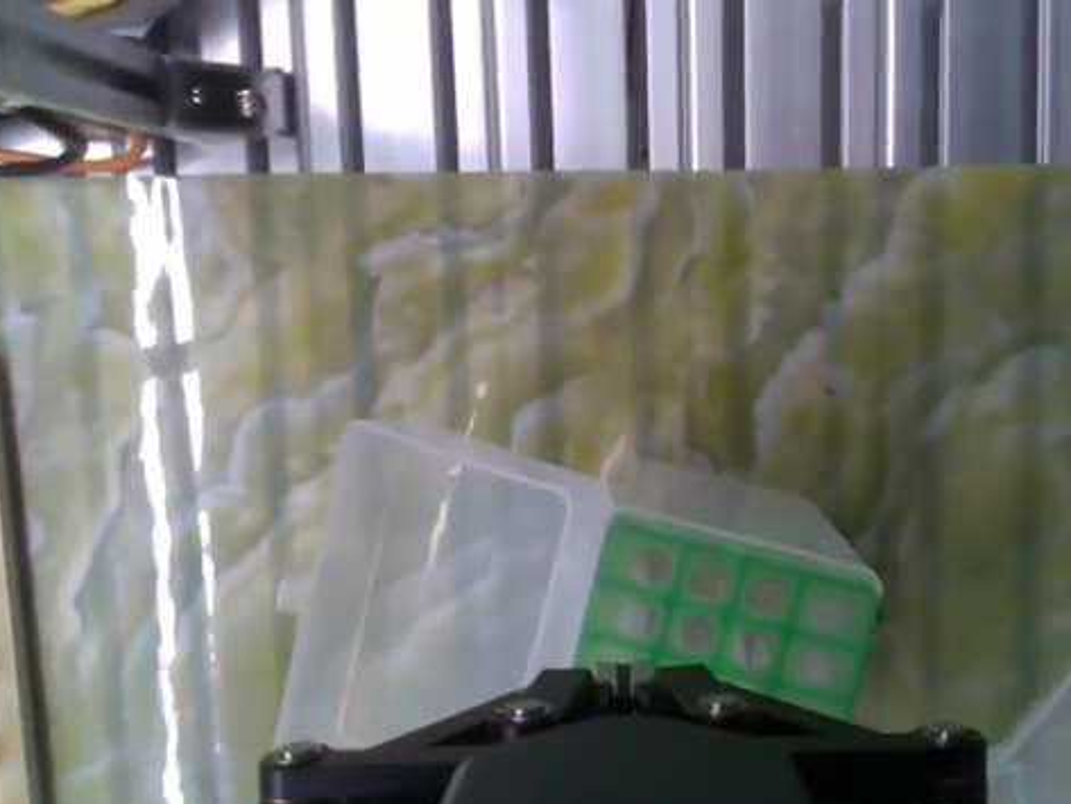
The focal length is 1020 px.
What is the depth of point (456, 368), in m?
0.432
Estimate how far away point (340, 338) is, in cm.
43.3
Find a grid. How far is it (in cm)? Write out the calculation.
Location: (734, 608)
Edges: (593, 587), (868, 646)
Apparent size = √((868 − 593)² + (646 − 587)²) = 281 px
Real size ≈ 8.2 cm
Distance = focal length × real size ÷ apparent size = 1020 × 8.2 ÷ 281 = 29.8 cm
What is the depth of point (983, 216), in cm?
41.4
